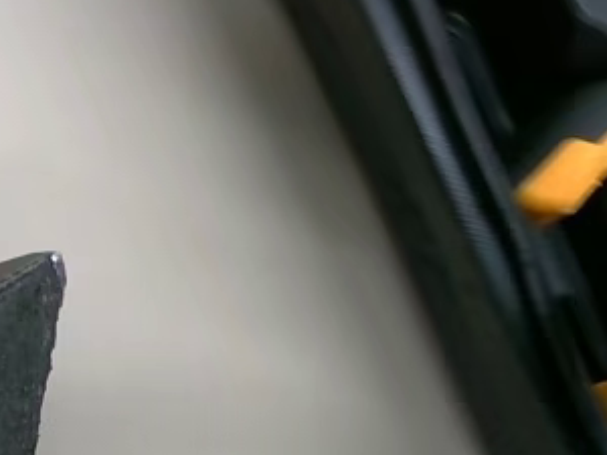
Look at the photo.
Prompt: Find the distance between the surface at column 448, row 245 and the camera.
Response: 0.108 meters

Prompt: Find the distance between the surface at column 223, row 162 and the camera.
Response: 0.116 meters

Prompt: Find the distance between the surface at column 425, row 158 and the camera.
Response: 0.103 meters

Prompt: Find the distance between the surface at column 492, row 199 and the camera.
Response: 0.102 meters

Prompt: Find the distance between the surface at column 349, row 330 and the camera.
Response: 0.119 meters

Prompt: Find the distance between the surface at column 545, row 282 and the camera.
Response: 0.103 meters

